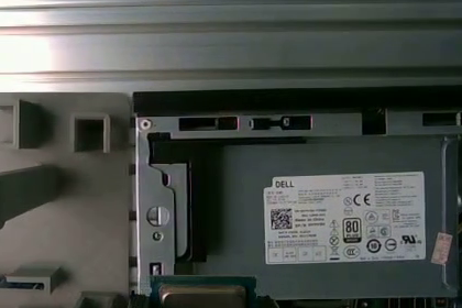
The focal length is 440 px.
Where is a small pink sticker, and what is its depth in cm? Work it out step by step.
Pixel: (441, 251)
Edges: (438, 264), (446, 233)
Size in the image = √((446 - 438)² + (264 - 233)²) = 32 px
Actual size ≈ 1.6 cm
Depth = focal length × actual size / size in the image = 440 × 1.6 / 32 = 22.0 cm
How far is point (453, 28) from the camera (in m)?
0.360
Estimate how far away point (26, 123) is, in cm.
34.2
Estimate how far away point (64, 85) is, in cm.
37.2
